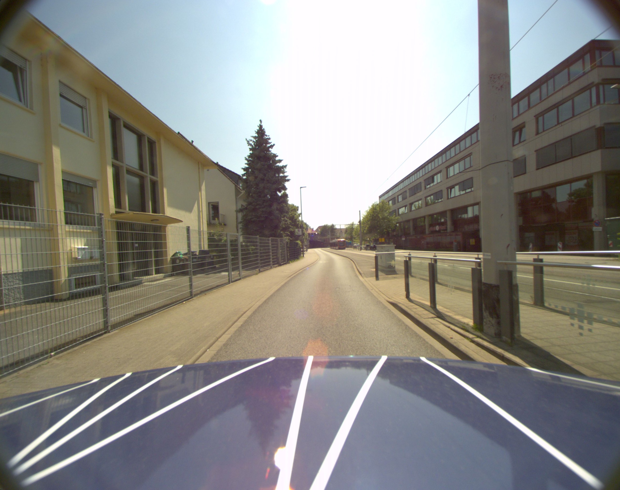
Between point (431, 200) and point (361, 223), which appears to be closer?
point (431, 200)

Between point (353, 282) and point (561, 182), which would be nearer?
point (353, 282)

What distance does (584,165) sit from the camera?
18.3m

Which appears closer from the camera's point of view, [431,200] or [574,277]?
[574,277]

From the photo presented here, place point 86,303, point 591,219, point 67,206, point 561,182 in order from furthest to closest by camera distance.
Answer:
point 561,182 → point 591,219 → point 67,206 → point 86,303

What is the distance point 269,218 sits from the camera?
18261 mm

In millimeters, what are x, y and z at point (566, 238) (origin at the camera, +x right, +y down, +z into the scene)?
(29651, -1041, 25323)

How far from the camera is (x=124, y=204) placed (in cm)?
864

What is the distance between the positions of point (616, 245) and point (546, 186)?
12.3 m

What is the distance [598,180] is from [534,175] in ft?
16.7

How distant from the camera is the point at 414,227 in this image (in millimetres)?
53024

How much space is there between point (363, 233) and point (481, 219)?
6139 cm

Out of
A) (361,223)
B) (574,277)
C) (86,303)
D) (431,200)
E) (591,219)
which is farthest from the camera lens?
(361,223)

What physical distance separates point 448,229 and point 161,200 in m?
42.0

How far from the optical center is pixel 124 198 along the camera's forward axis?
28.4 feet

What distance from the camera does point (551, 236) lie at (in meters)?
26.0

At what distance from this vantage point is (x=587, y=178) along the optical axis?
18976 mm

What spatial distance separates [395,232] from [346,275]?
5643 centimetres

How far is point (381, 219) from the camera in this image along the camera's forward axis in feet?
171

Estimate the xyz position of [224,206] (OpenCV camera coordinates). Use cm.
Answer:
(-861, -400, 2150)

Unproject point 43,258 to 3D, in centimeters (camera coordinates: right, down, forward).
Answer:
(-738, 30, 599)

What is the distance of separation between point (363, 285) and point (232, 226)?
16.2 m

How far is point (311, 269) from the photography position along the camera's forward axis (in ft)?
53.3
